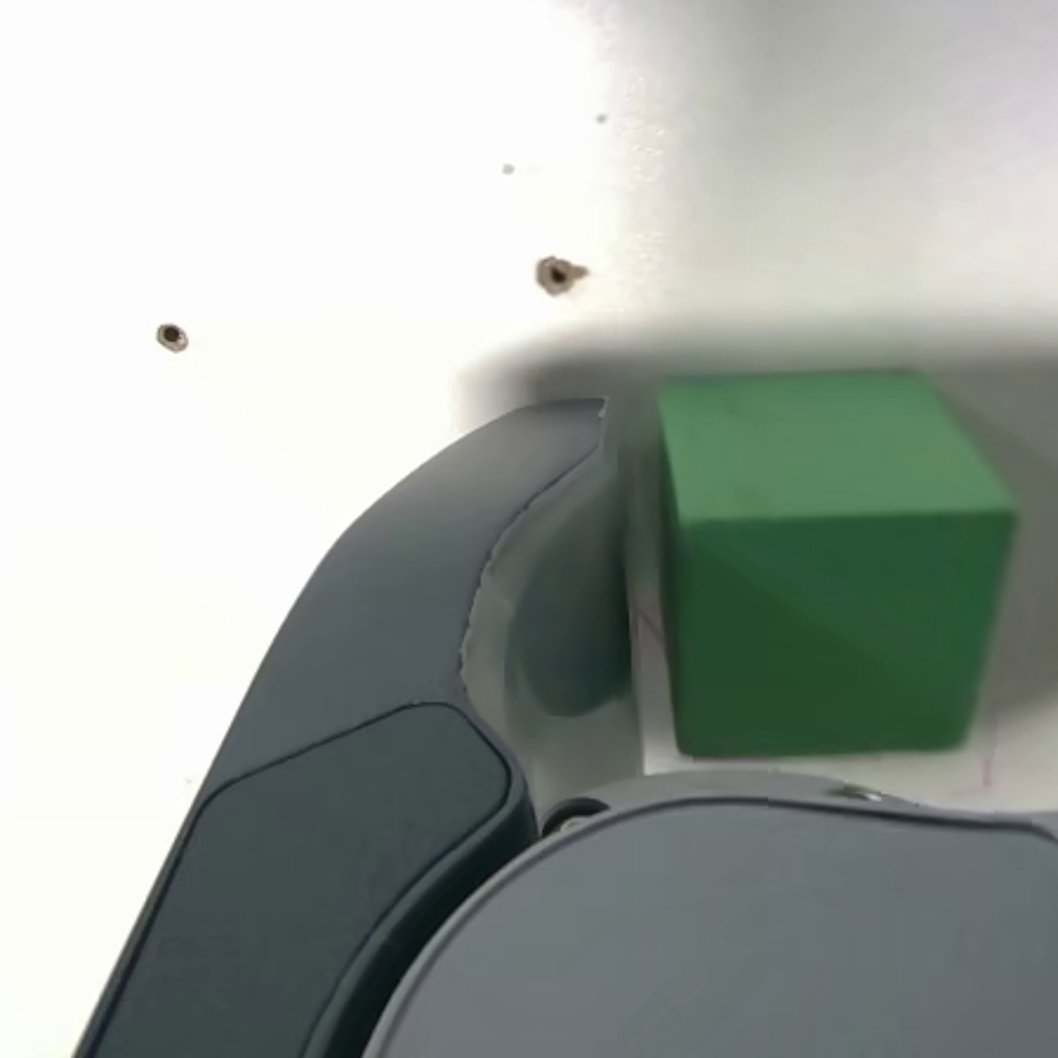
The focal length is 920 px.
Question: Estimate depth: the cube seen at (x=828, y=559). No need to be exact. Reply in plain English.
Answer: Roughly 11 cm.

Question: how wide the cube seen at (x=828, y=559) is? No need to be exact. Reply in plain English.
Answer: I'd say 4 cm.

